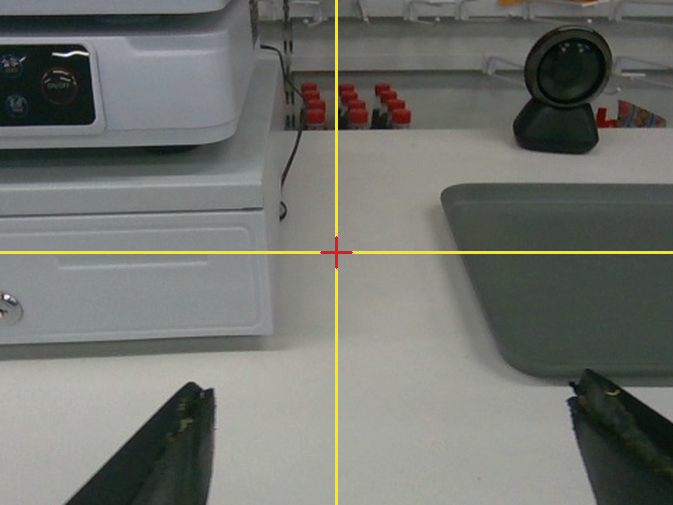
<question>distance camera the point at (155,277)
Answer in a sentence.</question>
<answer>I'd say 31.3 centimetres.</answer>
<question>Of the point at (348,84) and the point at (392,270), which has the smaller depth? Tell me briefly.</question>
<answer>The point at (392,270), it seems.</answer>
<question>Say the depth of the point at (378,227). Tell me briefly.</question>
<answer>About 50.3 centimetres from the camera.</answer>
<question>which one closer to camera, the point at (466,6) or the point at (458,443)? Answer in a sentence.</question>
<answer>The point at (458,443) is the nearer one.</answer>
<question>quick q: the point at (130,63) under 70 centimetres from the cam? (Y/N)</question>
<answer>Y</answer>
